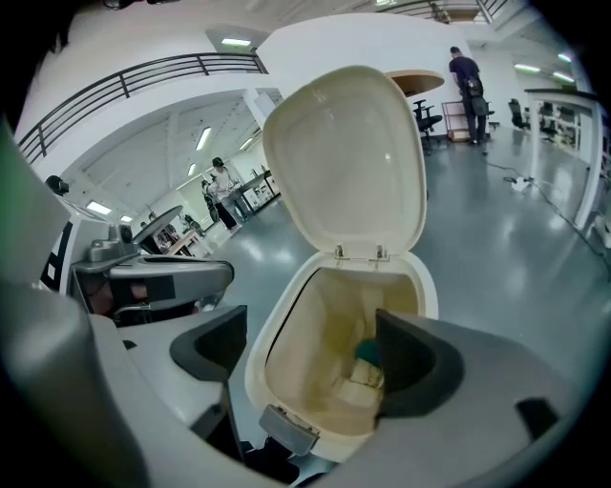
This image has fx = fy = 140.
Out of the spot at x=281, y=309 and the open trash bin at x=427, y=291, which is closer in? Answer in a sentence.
In this photo, of the spot at x=281, y=309 and the open trash bin at x=427, y=291, the one closer to the camera is the open trash bin at x=427, y=291.

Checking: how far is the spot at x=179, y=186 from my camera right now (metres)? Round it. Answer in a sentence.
In camera coordinates, the spot at x=179, y=186 has a depth of 5.16 m.

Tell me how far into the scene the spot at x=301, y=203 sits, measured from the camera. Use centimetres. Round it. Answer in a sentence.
The spot at x=301, y=203 is at a depth of 22 cm.

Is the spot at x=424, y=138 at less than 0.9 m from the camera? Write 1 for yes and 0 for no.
0

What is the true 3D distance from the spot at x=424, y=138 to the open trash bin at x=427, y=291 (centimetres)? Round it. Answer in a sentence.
A straight line from the spot at x=424, y=138 to the open trash bin at x=427, y=291 would be 301 cm long.

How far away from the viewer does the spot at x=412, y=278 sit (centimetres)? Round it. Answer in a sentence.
From the viewpoint of this photo, the spot at x=412, y=278 is 16 cm away.

